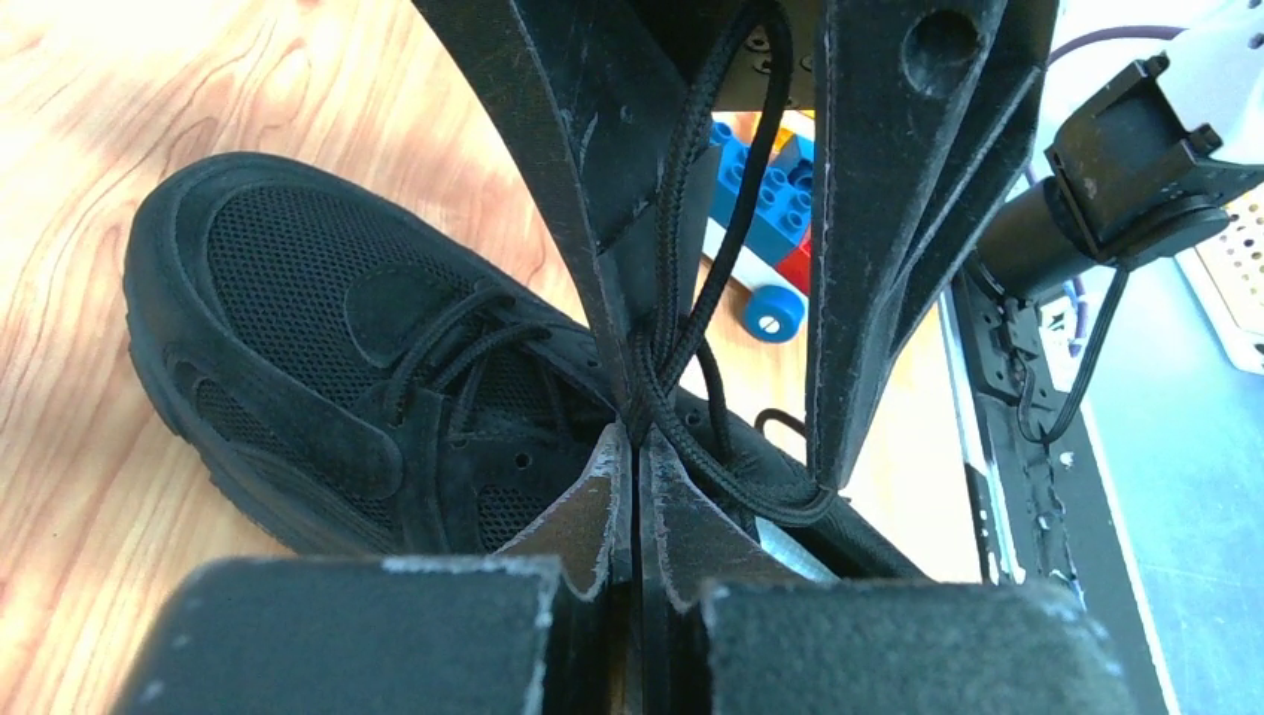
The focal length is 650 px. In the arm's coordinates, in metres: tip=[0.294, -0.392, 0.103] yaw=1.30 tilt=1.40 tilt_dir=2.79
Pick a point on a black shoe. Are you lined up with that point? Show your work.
Black shoe: at (379, 388)
Going straight down, the gripper lands at: (638, 439)
Gap right in the image ≈ -0.057 m
Gap up in the image ≈ 0.011 m
Image right, in the arm's axes = (cos(yaw), sin(yaw)) = (cos(1.30), sin(1.30)) = (0.267, 0.964)
Image up, in the arm's axes = (-sin(yaw), cos(yaw)) = (-0.964, 0.267)
Move = gap right × image right + gap up × image up = -0.057 × (0.267, 0.964) + 0.011 × (-0.964, 0.267) = (-0.026, -0.052) m
New position = tip + move = (0.294, -0.392) + (-0.026, -0.052) = (0.268, -0.444) m
Length of the move = √((-0.026)² + (-0.052)²) = 0.058 m
Lined up (within 0.02 m)? 0.058 ≥ 0.02, so no
